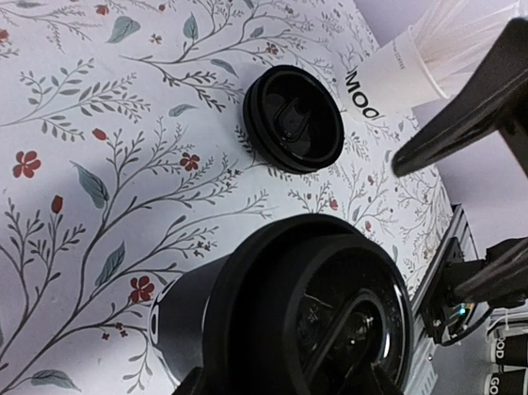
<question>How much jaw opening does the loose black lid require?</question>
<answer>3.4 inches wide.</answer>
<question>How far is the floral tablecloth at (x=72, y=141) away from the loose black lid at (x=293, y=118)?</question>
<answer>That's roughly 6.6 inches.</answer>
